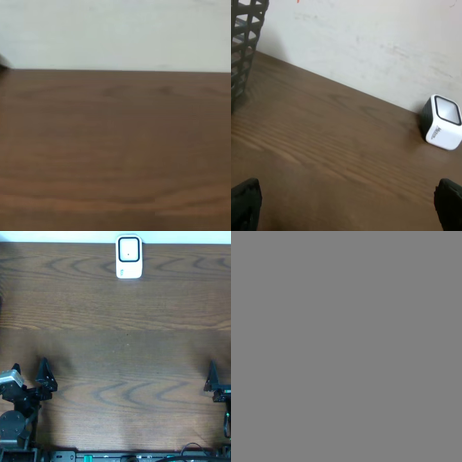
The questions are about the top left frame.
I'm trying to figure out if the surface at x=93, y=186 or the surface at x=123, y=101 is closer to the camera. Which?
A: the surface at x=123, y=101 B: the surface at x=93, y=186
B
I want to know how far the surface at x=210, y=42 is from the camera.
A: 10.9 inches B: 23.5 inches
B
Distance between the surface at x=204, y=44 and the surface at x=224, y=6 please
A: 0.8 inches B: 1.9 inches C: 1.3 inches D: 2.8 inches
D
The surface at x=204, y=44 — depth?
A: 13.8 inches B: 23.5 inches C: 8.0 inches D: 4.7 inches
B
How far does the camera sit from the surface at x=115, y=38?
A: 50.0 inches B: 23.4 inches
B
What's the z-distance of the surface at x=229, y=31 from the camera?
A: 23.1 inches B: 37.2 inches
A
